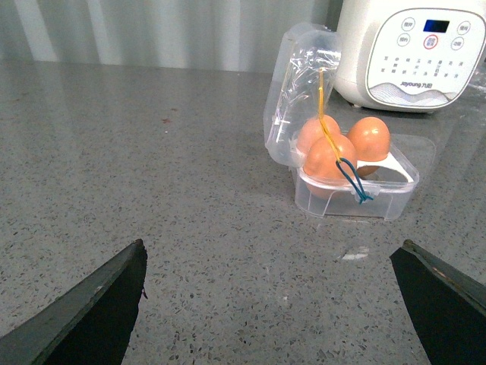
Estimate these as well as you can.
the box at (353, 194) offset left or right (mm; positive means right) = 78
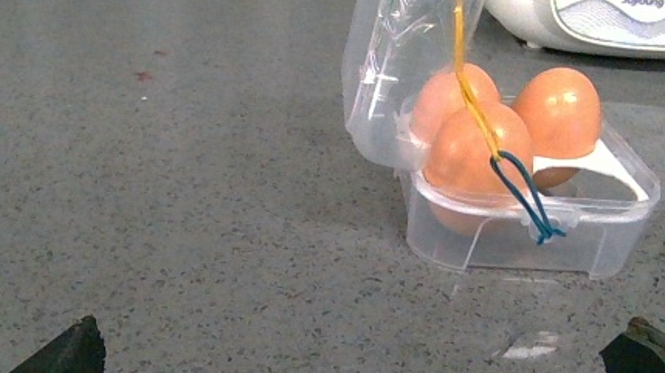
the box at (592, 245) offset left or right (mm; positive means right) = 108
